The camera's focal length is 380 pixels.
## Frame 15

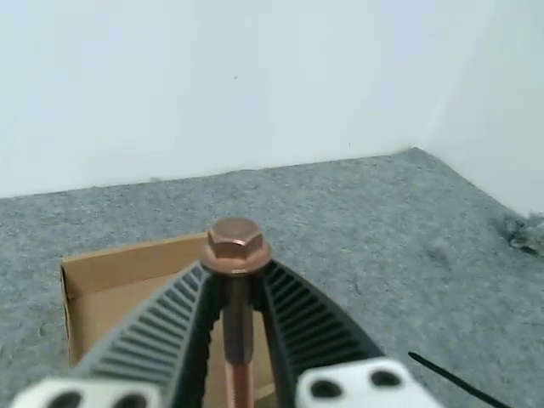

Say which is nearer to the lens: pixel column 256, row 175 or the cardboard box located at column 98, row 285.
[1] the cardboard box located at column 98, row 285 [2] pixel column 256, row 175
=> 1
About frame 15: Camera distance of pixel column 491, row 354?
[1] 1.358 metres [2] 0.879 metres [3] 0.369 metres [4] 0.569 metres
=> 3
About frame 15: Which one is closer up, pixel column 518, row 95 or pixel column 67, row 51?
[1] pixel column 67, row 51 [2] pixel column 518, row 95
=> 1
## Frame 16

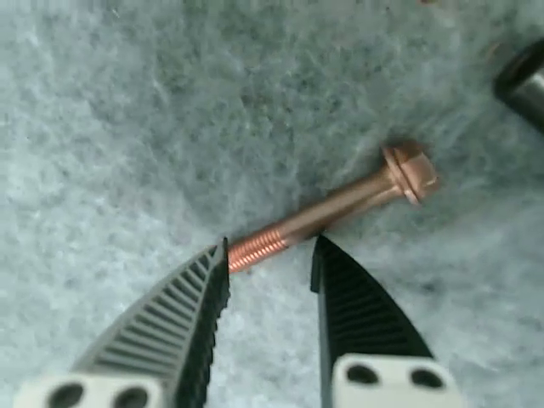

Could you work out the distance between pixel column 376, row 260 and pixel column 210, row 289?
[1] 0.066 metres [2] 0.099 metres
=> 1
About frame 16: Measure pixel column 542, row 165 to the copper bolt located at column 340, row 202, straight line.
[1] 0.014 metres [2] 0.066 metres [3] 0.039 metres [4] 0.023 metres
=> 2
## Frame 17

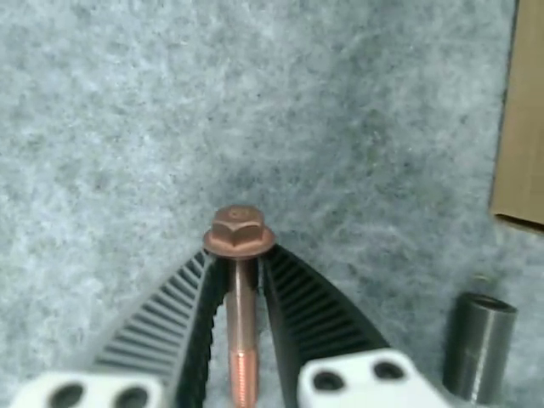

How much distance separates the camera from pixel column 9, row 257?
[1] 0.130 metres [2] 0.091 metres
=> 1
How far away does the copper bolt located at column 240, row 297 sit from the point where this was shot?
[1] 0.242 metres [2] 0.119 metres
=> 2
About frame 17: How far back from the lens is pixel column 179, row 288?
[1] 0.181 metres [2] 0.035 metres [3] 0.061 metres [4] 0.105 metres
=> 4
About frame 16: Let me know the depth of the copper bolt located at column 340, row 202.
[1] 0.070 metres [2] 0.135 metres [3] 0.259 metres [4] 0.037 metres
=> 2
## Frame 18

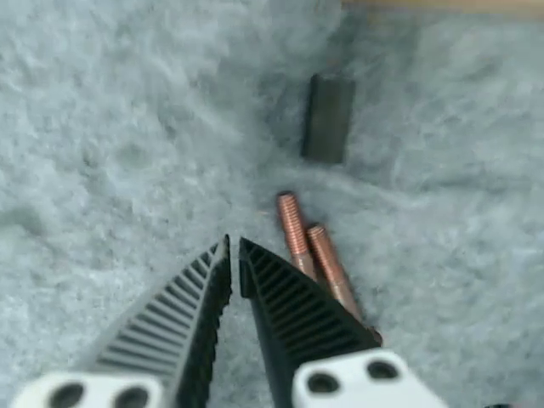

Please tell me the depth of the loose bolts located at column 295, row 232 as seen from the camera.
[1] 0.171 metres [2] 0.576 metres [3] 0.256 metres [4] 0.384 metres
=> 1
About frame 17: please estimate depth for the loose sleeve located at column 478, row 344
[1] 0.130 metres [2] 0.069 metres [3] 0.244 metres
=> 1
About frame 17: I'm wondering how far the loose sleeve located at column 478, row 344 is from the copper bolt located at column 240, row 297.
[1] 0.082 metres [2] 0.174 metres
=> 1
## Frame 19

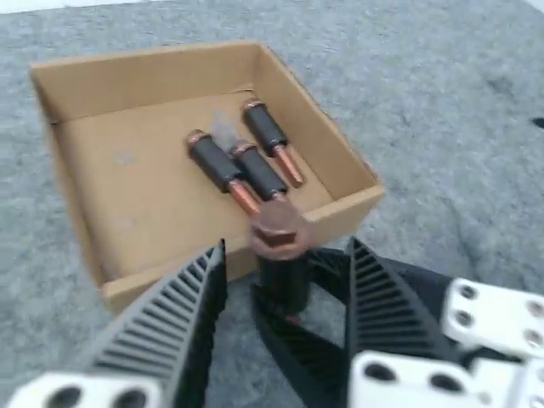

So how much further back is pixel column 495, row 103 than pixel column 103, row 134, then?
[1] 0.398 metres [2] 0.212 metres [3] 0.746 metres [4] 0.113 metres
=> 4
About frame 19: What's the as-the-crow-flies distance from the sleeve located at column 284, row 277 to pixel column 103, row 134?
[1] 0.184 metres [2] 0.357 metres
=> 1
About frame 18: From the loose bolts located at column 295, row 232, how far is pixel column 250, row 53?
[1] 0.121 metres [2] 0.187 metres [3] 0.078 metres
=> 3
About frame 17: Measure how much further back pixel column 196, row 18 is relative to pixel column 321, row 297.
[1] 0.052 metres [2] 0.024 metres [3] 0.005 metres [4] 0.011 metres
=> 2
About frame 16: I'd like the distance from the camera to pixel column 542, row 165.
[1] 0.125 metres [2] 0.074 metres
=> 1
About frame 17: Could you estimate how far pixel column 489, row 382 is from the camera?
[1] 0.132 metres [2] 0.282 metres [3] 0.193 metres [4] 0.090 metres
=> 1
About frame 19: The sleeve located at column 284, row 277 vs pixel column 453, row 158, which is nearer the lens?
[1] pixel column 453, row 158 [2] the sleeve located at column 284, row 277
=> 2
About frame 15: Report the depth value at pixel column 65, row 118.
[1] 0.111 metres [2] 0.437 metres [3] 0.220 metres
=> 2
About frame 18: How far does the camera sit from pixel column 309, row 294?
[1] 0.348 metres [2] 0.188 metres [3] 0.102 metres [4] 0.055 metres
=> 3
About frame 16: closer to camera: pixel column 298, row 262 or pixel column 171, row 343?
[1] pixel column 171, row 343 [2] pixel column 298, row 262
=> 1
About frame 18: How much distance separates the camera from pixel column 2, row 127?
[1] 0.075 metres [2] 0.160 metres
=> 2
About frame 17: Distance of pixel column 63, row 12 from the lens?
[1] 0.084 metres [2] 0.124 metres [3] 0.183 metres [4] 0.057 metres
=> 2
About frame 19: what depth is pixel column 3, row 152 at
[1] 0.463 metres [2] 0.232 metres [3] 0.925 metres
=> 2
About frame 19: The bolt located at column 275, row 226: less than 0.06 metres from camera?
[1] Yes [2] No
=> 2
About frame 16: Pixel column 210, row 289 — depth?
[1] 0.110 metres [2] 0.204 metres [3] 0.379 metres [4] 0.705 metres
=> 1
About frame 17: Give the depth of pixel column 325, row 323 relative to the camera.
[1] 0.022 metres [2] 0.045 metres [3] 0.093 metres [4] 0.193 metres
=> 3
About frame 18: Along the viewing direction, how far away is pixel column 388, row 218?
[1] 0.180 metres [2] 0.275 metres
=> 1
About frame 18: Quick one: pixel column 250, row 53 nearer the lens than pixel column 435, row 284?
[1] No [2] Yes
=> 2
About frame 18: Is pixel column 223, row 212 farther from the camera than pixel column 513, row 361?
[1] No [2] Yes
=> 1
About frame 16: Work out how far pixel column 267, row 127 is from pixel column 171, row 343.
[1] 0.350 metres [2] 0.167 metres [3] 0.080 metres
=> 3
